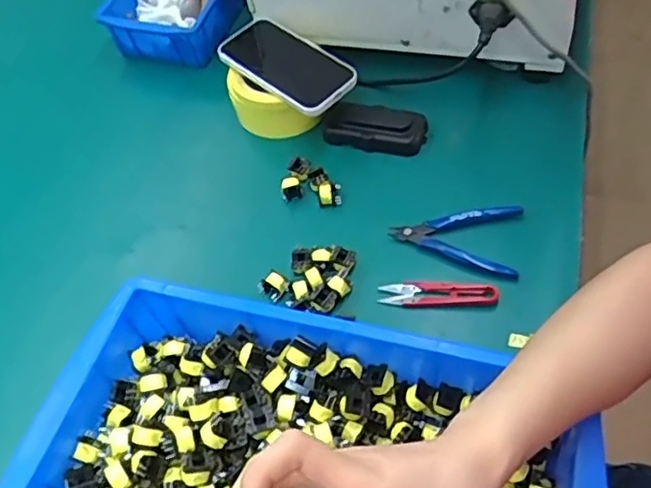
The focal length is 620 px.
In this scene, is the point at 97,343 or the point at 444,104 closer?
the point at 97,343

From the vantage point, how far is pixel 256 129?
0.66 meters

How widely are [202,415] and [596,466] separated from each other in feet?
0.85

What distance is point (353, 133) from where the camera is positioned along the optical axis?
0.63m

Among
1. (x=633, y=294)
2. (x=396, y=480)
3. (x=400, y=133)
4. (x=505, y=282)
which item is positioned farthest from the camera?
(x=400, y=133)

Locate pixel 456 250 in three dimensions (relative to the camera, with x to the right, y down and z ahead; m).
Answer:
(0.119, 0.006, 0.557)

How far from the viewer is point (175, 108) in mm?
712

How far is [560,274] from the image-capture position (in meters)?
0.54

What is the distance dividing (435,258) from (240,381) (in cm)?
21.0

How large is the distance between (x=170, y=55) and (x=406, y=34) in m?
0.27

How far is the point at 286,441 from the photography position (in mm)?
280

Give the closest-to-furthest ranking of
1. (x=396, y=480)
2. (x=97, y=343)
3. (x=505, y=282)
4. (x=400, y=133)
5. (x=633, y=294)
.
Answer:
(x=396, y=480)
(x=633, y=294)
(x=97, y=343)
(x=505, y=282)
(x=400, y=133)

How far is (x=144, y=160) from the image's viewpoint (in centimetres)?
69.9

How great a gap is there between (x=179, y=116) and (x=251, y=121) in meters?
0.11

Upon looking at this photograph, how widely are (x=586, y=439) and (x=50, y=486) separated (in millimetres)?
357

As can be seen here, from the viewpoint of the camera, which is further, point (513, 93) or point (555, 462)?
point (513, 93)

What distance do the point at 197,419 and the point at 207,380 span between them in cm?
3.4

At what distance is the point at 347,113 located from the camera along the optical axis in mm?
632

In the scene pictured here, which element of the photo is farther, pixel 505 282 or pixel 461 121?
pixel 461 121

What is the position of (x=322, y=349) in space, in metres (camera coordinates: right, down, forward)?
(-0.002, 0.078, 0.457)

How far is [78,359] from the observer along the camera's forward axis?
45.2cm

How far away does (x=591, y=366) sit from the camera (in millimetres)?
367

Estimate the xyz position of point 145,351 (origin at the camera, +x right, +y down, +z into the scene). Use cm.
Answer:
(-13.8, 8.2, 48.4)
